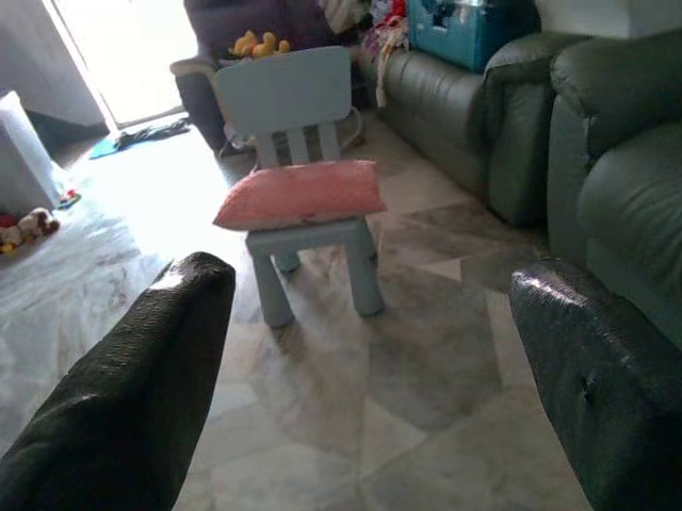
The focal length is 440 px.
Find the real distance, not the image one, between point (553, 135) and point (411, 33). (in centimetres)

89.9 cm

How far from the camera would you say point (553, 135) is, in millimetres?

993 mm

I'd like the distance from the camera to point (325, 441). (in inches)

36.5 in

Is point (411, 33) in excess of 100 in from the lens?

no

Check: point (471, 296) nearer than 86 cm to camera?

no

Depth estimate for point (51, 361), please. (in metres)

1.300 m

